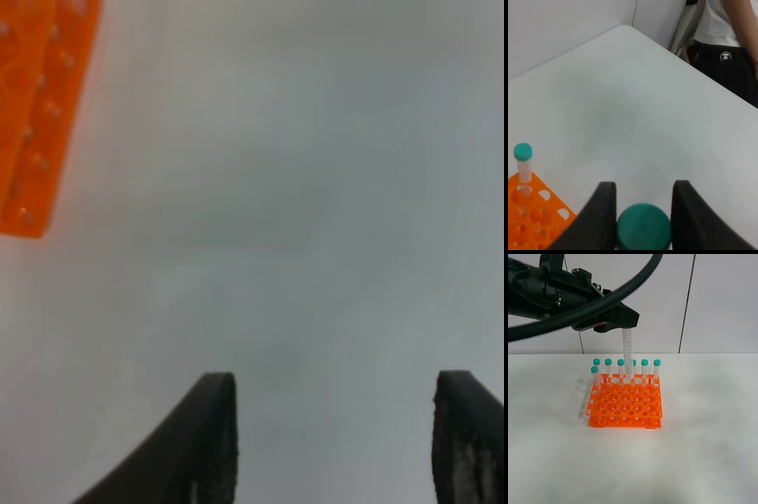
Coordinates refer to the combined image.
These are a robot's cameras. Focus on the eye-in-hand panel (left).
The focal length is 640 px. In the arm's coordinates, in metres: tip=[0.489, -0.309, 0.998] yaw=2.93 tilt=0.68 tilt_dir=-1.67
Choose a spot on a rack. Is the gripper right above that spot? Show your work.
Rack: pixel (24, 105)
Going straight down, the gripper lands at: (341, 426)
Error right in the picture: about -0.177 m
Error up in the picture: about 0.177 m
Picture right, in the arm's axes = (cos(yaw), sin(yaw)) = (cos(2.93), sin(2.93)) = (-0.978, 0.210)
Picture up, in the arm's axes = (-sin(yaw), cos(yaw)) = (-0.210, -0.978)
Move = error right * picture right + error up * picture up = -0.177 * (-0.978, 0.210) + 0.177 * (-0.210, -0.978) = (0.136, -0.210) m
Target = tip + move = (0.489, -0.309) + (0.136, -0.210) = (0.625, -0.519) m
Distance to move = sqrt(0.136^2 + (-0.210)^2) = 0.250 m
Lined up (within 0.02 m)? 0.250 >= 0.02, so no
